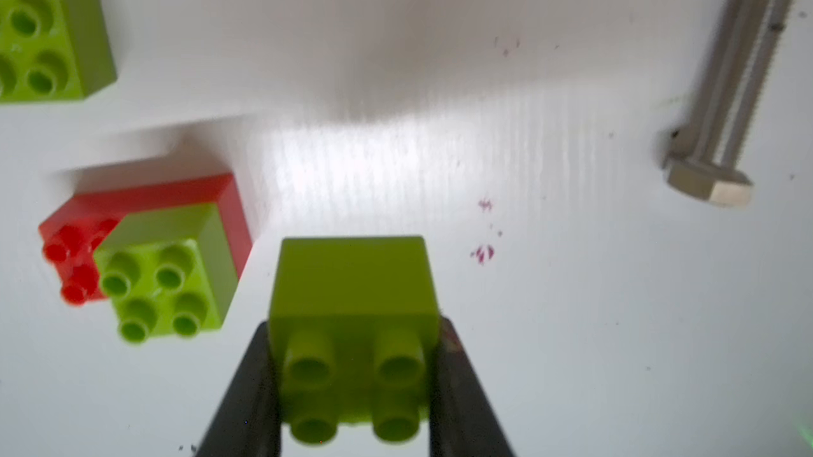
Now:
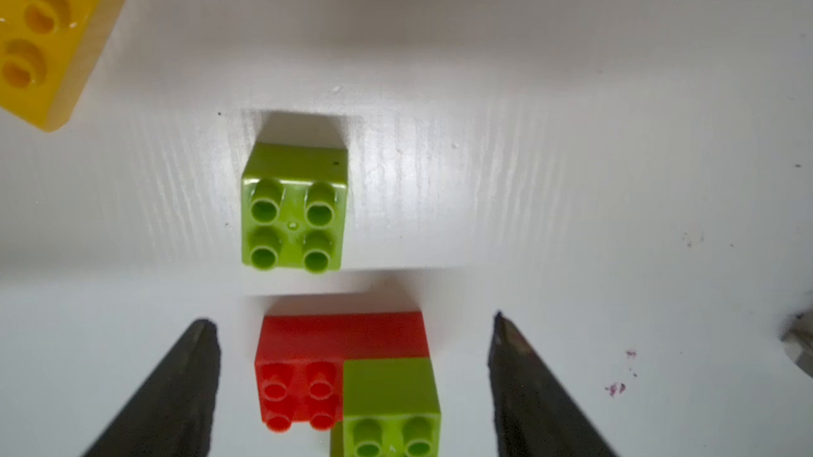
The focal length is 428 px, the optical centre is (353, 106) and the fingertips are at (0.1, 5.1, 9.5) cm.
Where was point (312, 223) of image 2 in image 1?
[22, 36]
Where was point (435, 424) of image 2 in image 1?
[196, 257]
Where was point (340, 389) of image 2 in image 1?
[108, 235]
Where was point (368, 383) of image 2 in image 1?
[138, 226]
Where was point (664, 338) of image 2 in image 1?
[522, 181]
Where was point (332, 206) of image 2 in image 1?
[37, 13]
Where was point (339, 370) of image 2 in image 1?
[117, 222]
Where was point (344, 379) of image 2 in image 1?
[119, 229]
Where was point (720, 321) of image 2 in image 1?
[577, 150]
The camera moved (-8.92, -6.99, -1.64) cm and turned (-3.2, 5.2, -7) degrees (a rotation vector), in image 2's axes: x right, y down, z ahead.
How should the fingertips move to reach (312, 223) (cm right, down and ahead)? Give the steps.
Match in image 1: (22, 36)
Lens distortion: small
With the camera's turn undone = (22, 36) rotated by (3.2, -5.2, 7) degrees = (-36, -42)
Parallax in x = -36 - 312 = -348 px
Pixels from centre = -36 - 353 = -389 px
Depth = (focal length * move right - pixels from centre * move ahead) / parallax = (428 * (-8.92) - (-389) * (-1.64)) / (-348) = (-3817.76 - 637.96) / (-348) = -4455.72 / (-348) = 12.8 cm
Right of the camera: about -1.2 cm
Down from the camera: about 3.3 cm
Offset = (right, down, depth) - fingertips = (-1.2, 3.3, 12.8) - (0.1, 5.1, 9.5) = (-1.3, -1.8, 3.3) cm
Between the fingers? no
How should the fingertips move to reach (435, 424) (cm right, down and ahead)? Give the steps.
Match in image 1: (196, 257)
Lens distortion: small
With the camera's turn undone = (196, 257) rotated by (3.2, -5.2, 7) degrees = (137, 213)
Parallax in x = 137 - 435 = -298 px
Pixels from centre = 137 - 353 = -216 px
Depth = (focal length * move right - pixels from centre * move ahead) / parallax = (428 * (-8.92) - (-216) * (-1.64)) / (-298) = (-3817.76 - 354.24) / (-298) = -4172 / (-298) = 14.0 cm
Right of the camera: about 2.7 cm
Down from the camera: about 9.7 cm
Offset = (right, down, depth) - fingertips = (2.7, 9.7, 14.0) - (0.1, 5.1, 9.5) = (2.6, 4.6, 4.5) cm
Between the fingers? no
